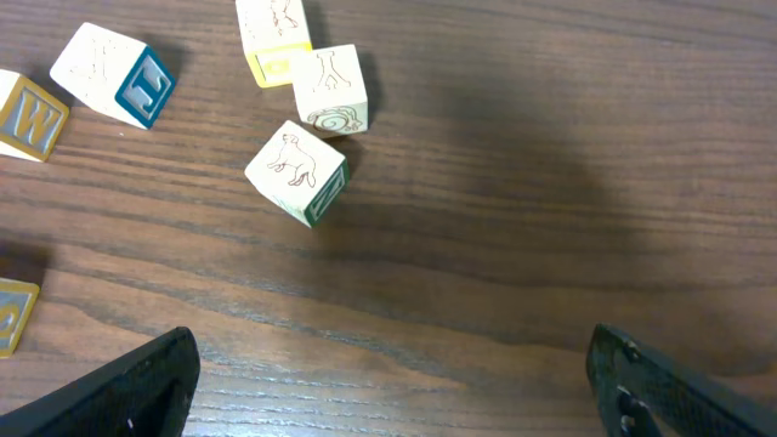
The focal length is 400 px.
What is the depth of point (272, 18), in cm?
17.5
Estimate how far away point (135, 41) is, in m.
0.171
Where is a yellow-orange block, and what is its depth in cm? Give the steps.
Location: (33, 114)
Edge pixels: (34, 84), (34, 159)
Span in pixels = 159 - 84 = 75 px
Real span ≈ 3.3 cm
Depth = focal length * real span / span in pixels = 400 * 3.3 / 75 = 17.6 cm
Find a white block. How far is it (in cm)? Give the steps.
Location: (330, 91)
Edge pixels: (321, 49), (338, 133)
Span in pixels = sqrt((338 - 321)^2 + (133 - 49)^2) = 86 px
Real span ≈ 3.8 cm
Depth = focal length * real span / span in pixels = 400 * 3.8 / 86 = 17.7 cm
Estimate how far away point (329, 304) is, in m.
0.175
